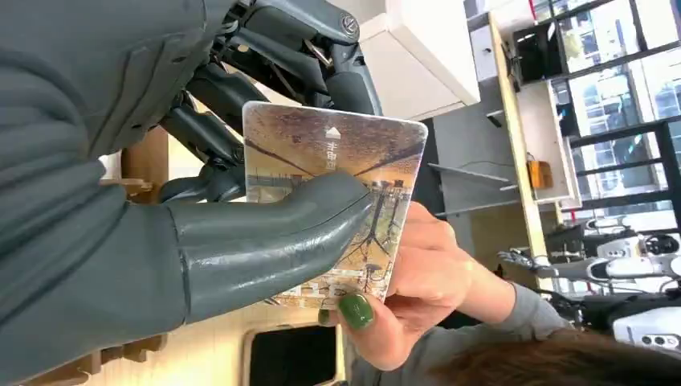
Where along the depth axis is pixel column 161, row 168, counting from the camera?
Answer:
About 20.3 cm from the camera.
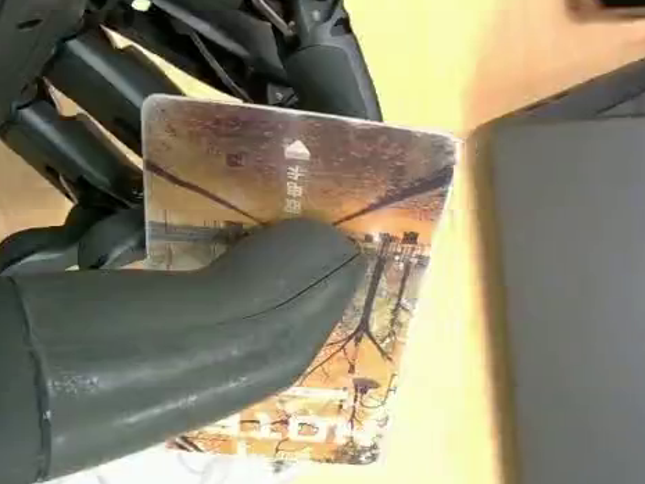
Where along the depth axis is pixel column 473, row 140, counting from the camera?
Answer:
About 26.3 cm from the camera.
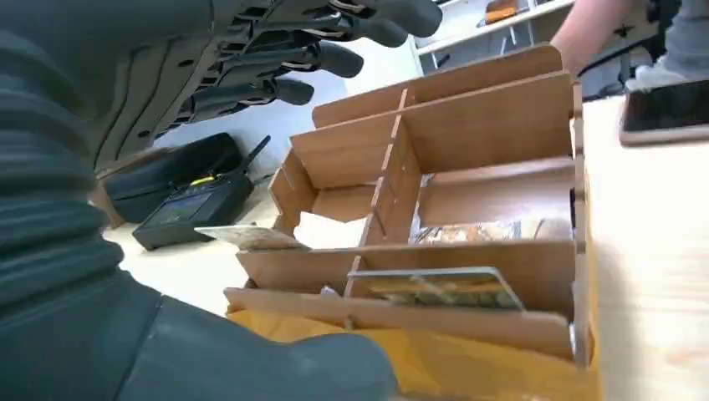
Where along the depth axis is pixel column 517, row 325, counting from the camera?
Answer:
About 13.3 cm from the camera.
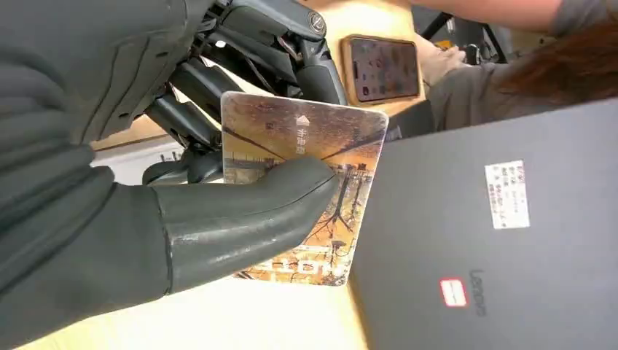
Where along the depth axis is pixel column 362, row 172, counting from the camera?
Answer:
About 13.5 cm from the camera.
